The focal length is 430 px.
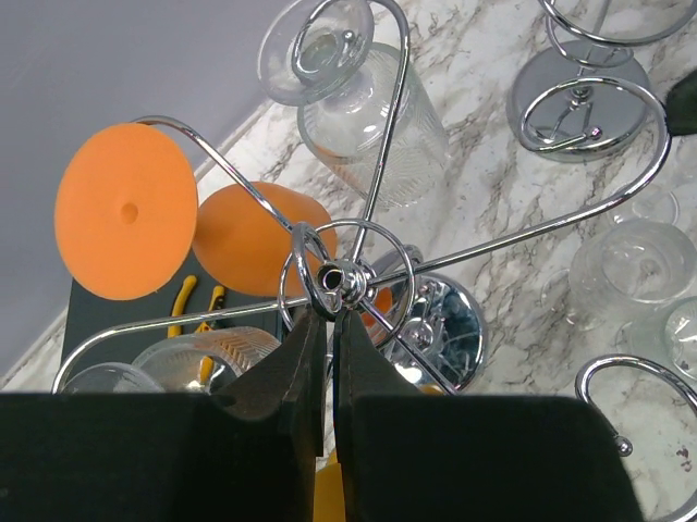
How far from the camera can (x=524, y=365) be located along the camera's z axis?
44.3cm

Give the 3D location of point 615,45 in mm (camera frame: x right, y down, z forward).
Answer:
(189, -158, 302)

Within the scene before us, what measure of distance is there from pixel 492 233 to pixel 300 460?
17.63 inches

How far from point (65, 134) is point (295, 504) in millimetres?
504

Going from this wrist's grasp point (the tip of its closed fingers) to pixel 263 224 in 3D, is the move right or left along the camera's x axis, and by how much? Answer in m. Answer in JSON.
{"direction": "left", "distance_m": 0.045}

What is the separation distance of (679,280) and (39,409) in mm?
340

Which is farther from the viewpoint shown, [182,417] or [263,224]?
[263,224]

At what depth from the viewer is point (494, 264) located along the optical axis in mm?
472

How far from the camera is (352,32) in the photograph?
0.581 feet

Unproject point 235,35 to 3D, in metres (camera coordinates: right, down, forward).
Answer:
(-0.138, -0.274, 0.500)

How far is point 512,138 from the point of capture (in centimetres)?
49.9

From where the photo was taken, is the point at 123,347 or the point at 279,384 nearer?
the point at 279,384

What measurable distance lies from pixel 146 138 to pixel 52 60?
313 millimetres

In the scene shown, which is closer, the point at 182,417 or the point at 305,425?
the point at 182,417

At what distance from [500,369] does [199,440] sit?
45.5 cm

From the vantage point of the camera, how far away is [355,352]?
10.0 cm

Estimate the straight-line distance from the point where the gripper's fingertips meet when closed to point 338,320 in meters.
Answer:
0.013

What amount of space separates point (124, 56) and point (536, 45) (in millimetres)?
469

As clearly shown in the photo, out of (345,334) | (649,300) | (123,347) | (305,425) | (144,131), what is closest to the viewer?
(305,425)

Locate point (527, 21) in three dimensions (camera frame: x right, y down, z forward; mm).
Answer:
(219, -307, 527)

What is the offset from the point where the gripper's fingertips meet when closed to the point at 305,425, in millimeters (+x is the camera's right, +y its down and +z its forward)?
(-2, 11, -70)

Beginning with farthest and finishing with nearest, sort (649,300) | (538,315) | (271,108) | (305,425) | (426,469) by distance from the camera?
(271,108) > (538,315) > (649,300) > (305,425) > (426,469)

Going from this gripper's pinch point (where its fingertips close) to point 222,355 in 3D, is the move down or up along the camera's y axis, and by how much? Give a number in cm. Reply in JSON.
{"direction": "down", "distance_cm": 2.5}

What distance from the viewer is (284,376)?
0.086 m

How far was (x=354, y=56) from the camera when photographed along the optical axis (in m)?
0.176

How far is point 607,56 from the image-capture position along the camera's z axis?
47.0 cm

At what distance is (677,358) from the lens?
1.345 feet
